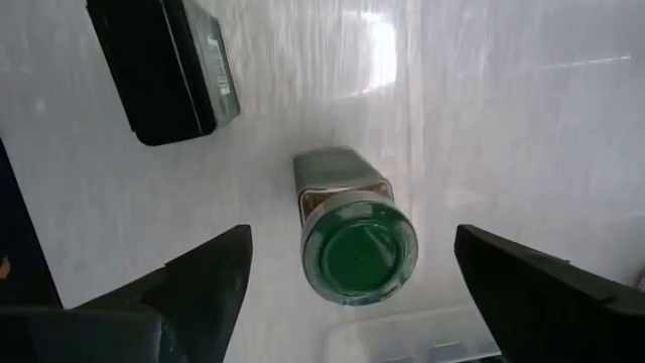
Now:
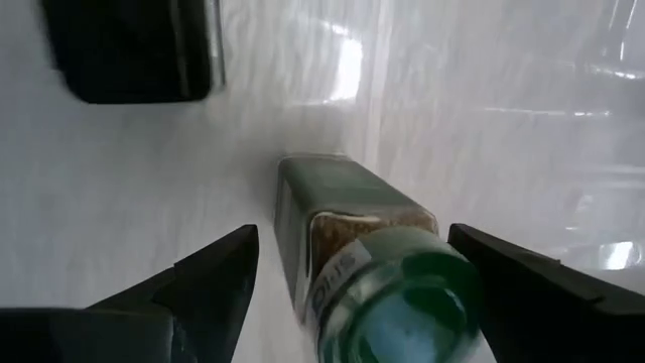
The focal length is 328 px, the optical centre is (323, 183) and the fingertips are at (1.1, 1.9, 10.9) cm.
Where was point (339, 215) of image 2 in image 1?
[317, 191]
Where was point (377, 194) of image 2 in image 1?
[348, 172]
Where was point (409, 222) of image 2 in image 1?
[365, 188]
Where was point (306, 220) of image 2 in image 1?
[298, 197]
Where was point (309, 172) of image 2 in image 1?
[304, 164]
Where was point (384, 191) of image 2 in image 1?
[355, 169]
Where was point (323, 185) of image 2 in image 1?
[311, 171]
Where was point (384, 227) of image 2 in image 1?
[341, 192]
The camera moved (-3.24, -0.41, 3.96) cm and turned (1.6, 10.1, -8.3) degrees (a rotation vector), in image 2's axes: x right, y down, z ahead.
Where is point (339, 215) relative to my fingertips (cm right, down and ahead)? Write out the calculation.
Match in image 1: (317, 191)
Lens distortion: small
With the camera's turn undone = (317, 191) rotated by (-1.6, -10.1, 8.3) degrees = (257, 195)
Parallax in x = 257 - 339 = -82 px
Pixels from centre = 257 - 323 = -66 px
Depth = (focal length * move right - pixels from centre * move ahead) / parallax = (328 * (-3.24) - (-66) * 3.96) / (-82) = (-1062.72 - (-261.36)) / (-82) = -801.36 / (-82) = 9.8 cm
Right of the camera = (x - centre x) * depth / focal length = (339 - 323) * 9.8 / 328 = 0.5 cm
Down from the camera = (y - centre y) * depth / focal length = (215 - 183) * 9.8 / 328 = 1.0 cm
From the fingertips = (right, down, depth) - fingertips = (0.5, 1.0, 9.8) - (1.1, 1.9, 10.9) = (-0.6, -0.9, -1.1) cm
Would the fingertips close on that exact spot? maybe
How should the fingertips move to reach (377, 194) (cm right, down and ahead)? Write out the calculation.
Match in image 1: (348, 172)
Lens distortion: small
With the camera's turn undone = (348, 172) rotated by (-1.6, -10.1, 8.3) degrees = (291, 181)
Parallax in x = 291 - 377 = -86 px
Pixels from centre = 291 - 323 = -32 px
Depth = (focal length * move right - pixels from centre * move ahead) / parallax = (328 * (-3.24) - (-32) * 3.96) / (-86) = (-1062.72 - (-126.72)) / (-86) = -936 / (-86) = 10.9 cm
Right of the camera = (x - centre x) * depth / focal length = (377 - 323) * 10.9 / 328 = 1.8 cm
Down from the camera = (y - centre y) * depth / focal length = (194 - 183) * 10.9 / 328 = 0.4 cm
From the fingertips = (right, down, depth) - fingertips = (1.8, 0.4, 10.9) - (1.1, 1.9, 10.9) = (0.7, -1.5, 0.0) cm
Would the fingertips close on that exact spot? maybe
